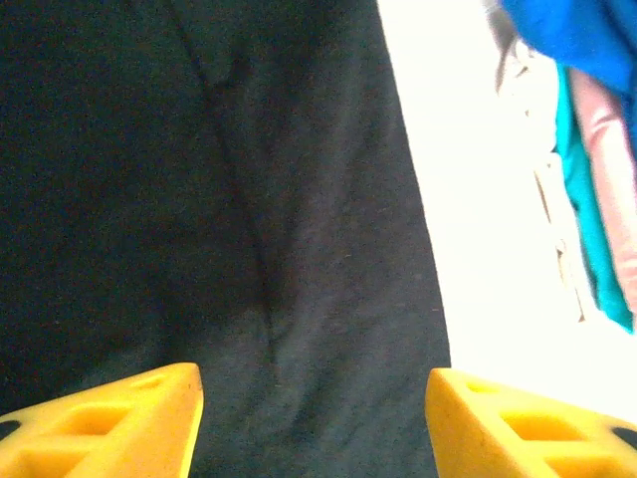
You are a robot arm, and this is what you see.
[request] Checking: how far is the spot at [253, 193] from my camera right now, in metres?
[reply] 0.136
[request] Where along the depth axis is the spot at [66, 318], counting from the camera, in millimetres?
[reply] 101
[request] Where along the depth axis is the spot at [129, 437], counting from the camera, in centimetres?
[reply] 6.0
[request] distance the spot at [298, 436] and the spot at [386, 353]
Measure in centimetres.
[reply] 5.3
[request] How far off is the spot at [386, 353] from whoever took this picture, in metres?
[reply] 0.171
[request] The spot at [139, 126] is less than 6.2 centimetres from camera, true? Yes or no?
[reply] no
